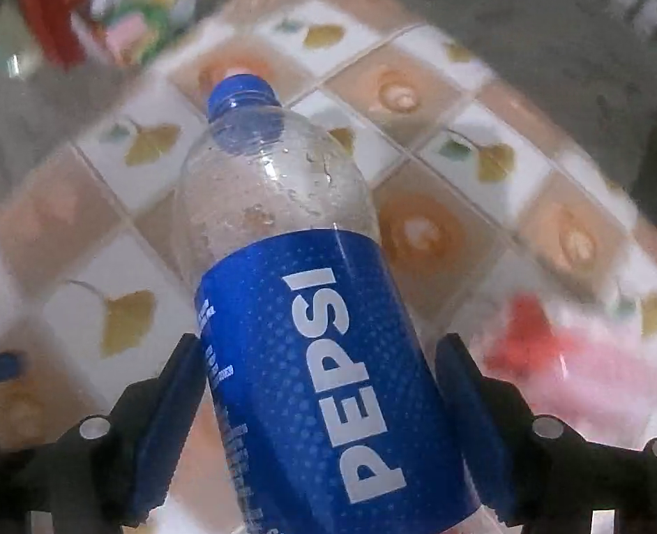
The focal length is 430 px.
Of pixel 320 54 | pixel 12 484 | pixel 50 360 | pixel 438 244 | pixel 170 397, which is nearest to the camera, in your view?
pixel 12 484

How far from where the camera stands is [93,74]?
2.859 feet

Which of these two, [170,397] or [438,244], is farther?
[438,244]

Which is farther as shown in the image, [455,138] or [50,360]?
[455,138]

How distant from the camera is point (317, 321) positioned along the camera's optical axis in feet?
0.298

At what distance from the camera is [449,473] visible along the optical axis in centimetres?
8.7

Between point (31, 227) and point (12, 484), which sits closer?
point (12, 484)

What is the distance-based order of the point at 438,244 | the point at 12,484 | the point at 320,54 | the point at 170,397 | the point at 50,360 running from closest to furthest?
1. the point at 12,484
2. the point at 170,397
3. the point at 50,360
4. the point at 438,244
5. the point at 320,54

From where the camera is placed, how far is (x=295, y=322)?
9.0 centimetres

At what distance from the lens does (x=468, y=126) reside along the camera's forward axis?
1.060ft

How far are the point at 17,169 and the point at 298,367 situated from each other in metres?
0.995

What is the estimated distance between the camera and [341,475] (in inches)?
3.23

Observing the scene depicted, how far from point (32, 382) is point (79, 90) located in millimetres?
912

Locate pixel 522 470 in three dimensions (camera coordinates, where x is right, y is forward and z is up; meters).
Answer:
(0.036, 0.068, -0.039)

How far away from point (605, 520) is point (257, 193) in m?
0.317

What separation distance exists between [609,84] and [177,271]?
146.5 centimetres

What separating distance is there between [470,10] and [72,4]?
3.809 ft

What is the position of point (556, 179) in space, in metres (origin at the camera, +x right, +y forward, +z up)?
(0.190, 0.315, 0.070)

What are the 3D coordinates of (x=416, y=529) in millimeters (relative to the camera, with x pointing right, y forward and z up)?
(19, 79, -57)

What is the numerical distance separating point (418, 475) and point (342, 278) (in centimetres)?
4.8

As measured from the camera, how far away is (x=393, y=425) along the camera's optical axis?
0.289 ft

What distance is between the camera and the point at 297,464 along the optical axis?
0.084 m

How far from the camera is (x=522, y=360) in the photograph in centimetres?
26.0
